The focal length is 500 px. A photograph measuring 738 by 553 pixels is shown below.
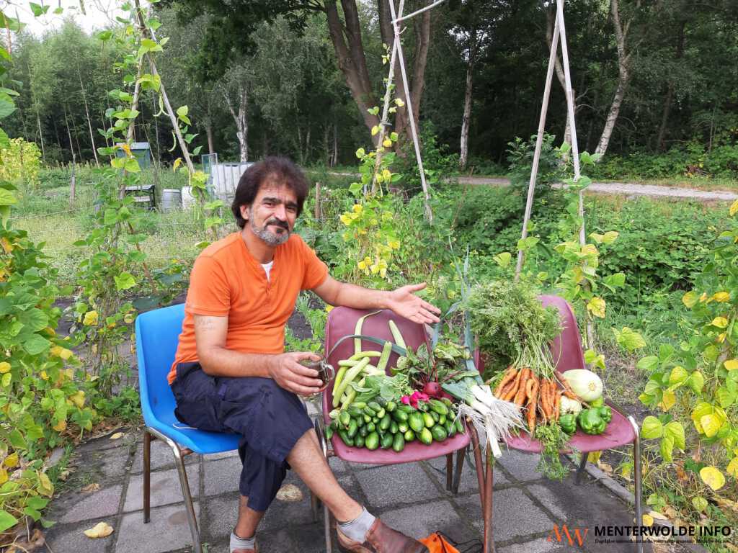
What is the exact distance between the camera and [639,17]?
13688mm

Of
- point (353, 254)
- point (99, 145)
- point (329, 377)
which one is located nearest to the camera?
point (329, 377)

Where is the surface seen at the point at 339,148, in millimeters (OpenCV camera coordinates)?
(-1966, -8615, 33625)

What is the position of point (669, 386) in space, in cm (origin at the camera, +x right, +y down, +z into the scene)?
(123, 45, 205)

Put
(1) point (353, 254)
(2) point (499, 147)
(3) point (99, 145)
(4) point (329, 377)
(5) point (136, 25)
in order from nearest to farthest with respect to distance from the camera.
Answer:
(4) point (329, 377) → (5) point (136, 25) → (1) point (353, 254) → (2) point (499, 147) → (3) point (99, 145)

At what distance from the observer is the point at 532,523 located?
2.18 metres

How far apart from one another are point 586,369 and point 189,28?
2247 cm

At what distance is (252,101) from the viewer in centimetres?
2653

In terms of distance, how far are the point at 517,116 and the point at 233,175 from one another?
12.3 meters

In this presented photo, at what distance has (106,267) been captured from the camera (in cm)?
297

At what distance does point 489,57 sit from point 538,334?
20059mm

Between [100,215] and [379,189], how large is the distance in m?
1.86

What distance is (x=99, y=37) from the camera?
2721 millimetres

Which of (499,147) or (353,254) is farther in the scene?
(499,147)

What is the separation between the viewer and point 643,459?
246cm

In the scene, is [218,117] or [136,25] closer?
[136,25]

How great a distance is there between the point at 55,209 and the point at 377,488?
1030 cm

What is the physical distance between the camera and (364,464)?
2.65 meters

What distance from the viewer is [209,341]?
1917 millimetres

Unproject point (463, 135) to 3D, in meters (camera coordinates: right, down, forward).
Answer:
(3.54, -5.26, 18.62)

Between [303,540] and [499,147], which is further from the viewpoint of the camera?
[499,147]

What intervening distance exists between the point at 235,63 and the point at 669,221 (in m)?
19.9

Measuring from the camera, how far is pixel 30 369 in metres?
2.20
